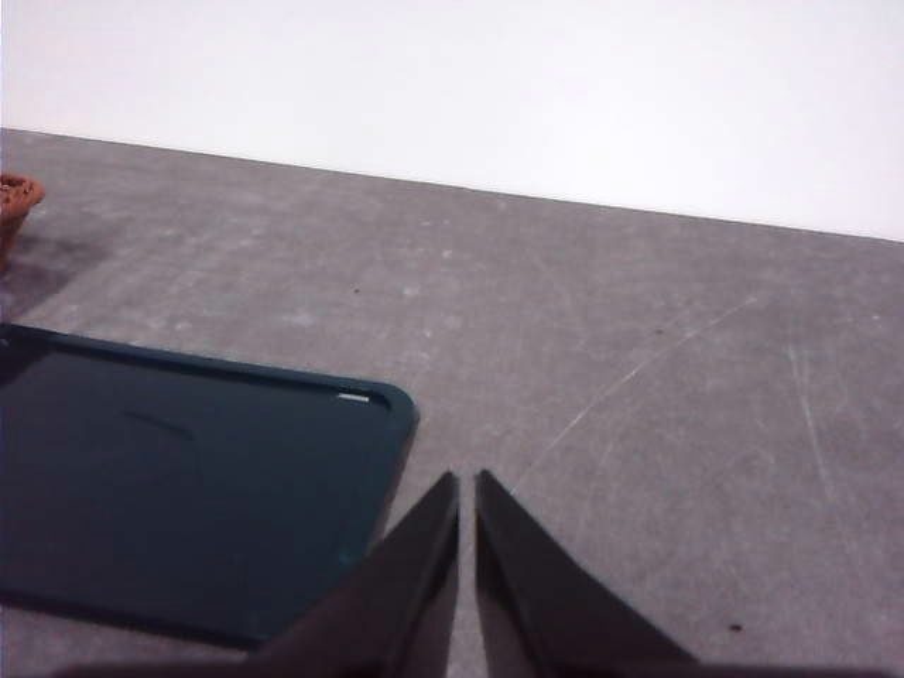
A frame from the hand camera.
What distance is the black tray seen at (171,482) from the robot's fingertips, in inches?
8.5 in
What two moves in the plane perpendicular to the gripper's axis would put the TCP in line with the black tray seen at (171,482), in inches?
left by 5.2 in, down by 3.7 in
